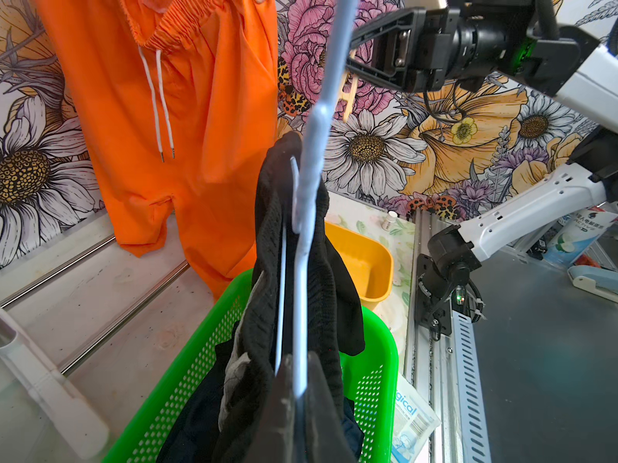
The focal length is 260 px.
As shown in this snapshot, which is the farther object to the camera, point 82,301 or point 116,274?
point 116,274

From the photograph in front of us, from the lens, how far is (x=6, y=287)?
0.433 meters

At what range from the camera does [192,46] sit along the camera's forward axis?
0.332 m

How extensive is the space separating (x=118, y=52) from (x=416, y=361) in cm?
68.2

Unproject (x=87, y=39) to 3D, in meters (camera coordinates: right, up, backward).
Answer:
(-0.327, 0.265, -0.364)

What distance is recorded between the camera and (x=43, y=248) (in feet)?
1.643

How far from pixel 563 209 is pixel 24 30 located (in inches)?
35.64

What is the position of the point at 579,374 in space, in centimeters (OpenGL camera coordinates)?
(51.8, -25.7, -52.2)

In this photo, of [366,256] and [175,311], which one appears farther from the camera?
[366,256]

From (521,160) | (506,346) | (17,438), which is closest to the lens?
(17,438)

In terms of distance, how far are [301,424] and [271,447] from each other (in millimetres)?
13

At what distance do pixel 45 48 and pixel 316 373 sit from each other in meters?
0.657

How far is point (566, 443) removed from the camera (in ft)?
1.409

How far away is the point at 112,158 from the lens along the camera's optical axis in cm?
45.5

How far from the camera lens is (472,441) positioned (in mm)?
407

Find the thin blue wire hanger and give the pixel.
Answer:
[312, 160]

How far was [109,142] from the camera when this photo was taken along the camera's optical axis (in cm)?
44.1

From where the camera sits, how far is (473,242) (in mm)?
486
